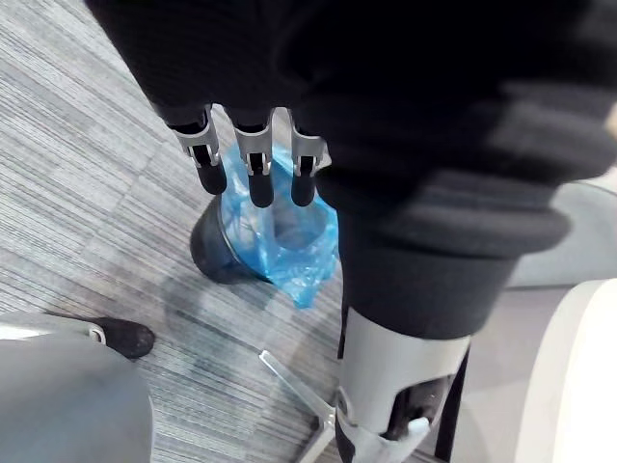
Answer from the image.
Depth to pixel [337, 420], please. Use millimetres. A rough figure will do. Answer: 104mm from the camera.
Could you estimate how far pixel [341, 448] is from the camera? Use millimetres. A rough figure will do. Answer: It's about 107mm away.
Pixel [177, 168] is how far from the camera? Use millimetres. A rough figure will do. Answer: Around 598mm.
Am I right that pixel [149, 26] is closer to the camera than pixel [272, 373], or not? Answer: yep
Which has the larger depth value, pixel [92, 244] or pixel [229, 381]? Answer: It's pixel [229, 381].
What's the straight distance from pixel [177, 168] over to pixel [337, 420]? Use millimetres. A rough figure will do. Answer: ~611mm
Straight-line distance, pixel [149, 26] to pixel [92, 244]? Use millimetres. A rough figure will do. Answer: About 576mm.
